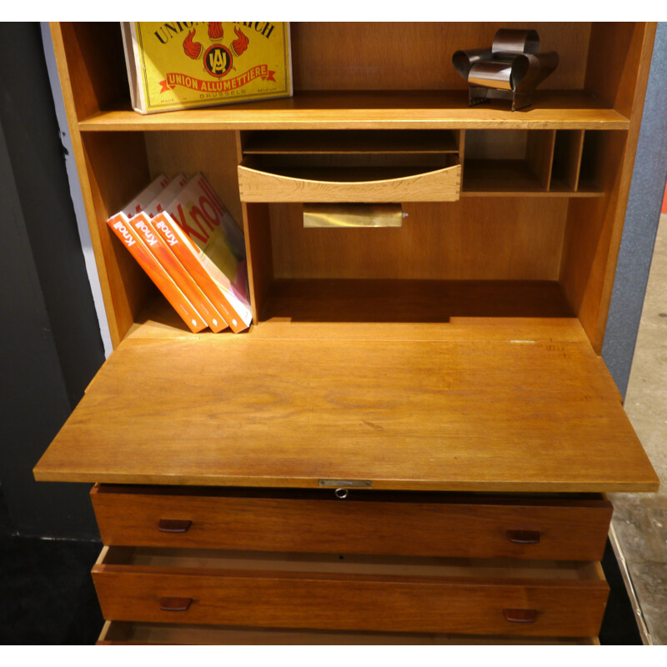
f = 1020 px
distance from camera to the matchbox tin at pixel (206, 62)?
165.3 cm
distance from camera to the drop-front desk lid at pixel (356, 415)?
154.3 cm
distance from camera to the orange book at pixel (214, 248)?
180.2 cm
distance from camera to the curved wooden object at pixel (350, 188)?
159.7 cm
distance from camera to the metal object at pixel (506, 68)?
157.0 cm
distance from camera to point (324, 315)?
183.9 cm
